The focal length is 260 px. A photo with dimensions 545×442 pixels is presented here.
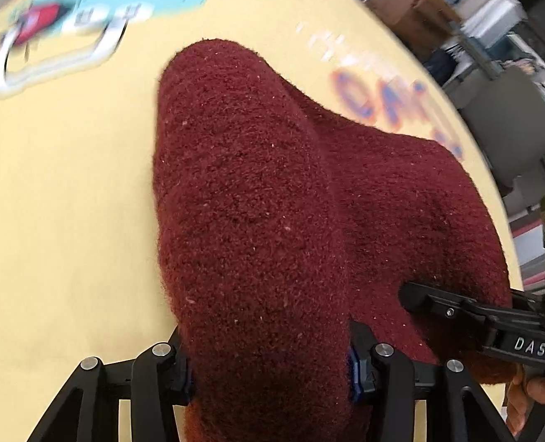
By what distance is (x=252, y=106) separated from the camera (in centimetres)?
9.8

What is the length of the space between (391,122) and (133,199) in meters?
0.35

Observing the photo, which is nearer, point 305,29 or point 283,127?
point 283,127

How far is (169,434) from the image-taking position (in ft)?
0.13

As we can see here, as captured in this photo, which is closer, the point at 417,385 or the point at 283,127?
the point at 417,385

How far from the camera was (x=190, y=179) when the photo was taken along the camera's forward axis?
8.9 centimetres

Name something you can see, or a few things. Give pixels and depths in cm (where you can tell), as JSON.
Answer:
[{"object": "dark red knit garment", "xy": [253, 212], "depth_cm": 8.0}, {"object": "yellow printed bedsheet", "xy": [42, 203]}]

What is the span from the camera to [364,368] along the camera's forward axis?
0.07 metres

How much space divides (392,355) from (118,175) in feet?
0.69

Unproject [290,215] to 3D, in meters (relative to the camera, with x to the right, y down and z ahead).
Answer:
(0.006, -0.002, 0.083)

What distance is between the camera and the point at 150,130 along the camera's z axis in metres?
0.20

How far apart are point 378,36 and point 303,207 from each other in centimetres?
76.8

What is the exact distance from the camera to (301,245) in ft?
0.26

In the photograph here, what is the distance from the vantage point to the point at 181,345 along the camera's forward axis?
0.08 meters

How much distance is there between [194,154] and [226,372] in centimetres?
7.6

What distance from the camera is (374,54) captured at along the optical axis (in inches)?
17.79

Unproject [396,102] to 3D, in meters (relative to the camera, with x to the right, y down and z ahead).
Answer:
(0.211, -0.205, 0.366)

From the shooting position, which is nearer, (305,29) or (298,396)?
(298,396)
